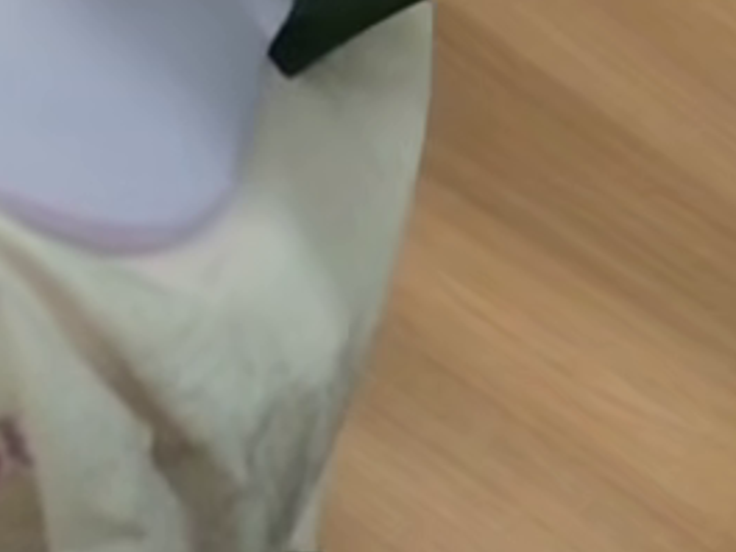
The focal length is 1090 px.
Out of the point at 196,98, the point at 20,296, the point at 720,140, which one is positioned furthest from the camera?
the point at 720,140

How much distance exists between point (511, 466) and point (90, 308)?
0.130 meters

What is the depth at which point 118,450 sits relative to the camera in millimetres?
103

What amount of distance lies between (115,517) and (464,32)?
0.218 meters

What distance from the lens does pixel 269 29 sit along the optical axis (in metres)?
0.140

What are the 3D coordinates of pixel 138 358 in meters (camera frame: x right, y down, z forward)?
(-0.022, 0.008, 0.106)

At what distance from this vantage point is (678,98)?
32.0 centimetres

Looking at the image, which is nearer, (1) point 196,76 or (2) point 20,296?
(2) point 20,296

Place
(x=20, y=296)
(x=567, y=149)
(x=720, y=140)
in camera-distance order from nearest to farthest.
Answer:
1. (x=20, y=296)
2. (x=567, y=149)
3. (x=720, y=140)

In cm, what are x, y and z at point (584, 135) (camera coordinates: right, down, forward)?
(5.7, -3.7, 29.0)

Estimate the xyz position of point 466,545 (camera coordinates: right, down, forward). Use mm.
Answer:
(18, 50, 201)

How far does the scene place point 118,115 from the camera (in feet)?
0.380

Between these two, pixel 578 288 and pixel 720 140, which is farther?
pixel 720 140

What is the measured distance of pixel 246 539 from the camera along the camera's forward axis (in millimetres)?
111

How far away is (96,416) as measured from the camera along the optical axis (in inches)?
4.05

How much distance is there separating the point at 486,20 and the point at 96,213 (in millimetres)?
212

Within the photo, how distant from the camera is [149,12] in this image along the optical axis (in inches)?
4.99

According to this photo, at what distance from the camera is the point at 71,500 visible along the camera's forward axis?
0.325 feet

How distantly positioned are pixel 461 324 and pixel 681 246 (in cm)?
8.0

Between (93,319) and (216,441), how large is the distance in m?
0.017

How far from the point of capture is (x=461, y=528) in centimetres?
20.3

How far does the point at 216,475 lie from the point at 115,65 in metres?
0.046

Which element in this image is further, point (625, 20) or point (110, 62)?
point (625, 20)
